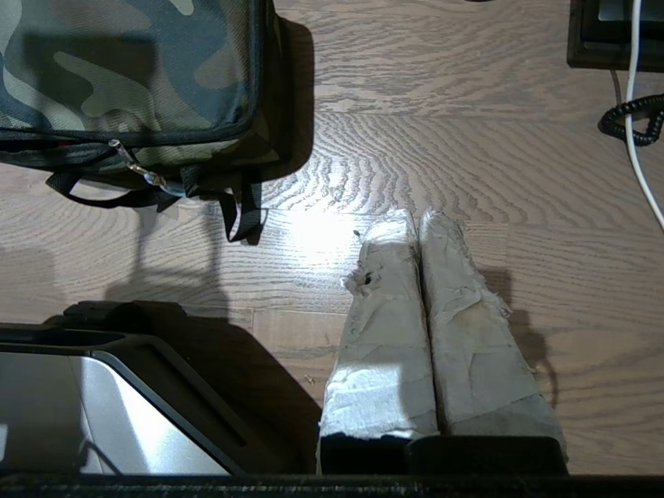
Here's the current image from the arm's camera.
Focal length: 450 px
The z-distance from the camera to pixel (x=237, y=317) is 24 inches.
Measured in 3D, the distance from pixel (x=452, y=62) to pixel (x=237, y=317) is 17 inches.
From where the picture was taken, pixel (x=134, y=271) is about 25 inches away.
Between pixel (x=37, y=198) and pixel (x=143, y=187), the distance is 7 inches.
